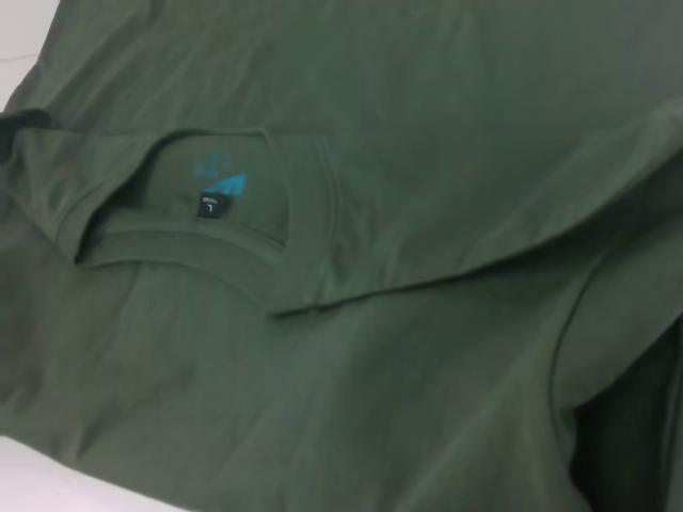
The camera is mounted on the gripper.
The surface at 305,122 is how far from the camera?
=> approx. 0.355 meters
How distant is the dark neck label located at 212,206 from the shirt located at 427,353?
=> approx. 0.163 meters
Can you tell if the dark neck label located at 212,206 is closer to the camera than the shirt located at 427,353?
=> no
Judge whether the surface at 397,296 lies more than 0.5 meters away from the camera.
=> no
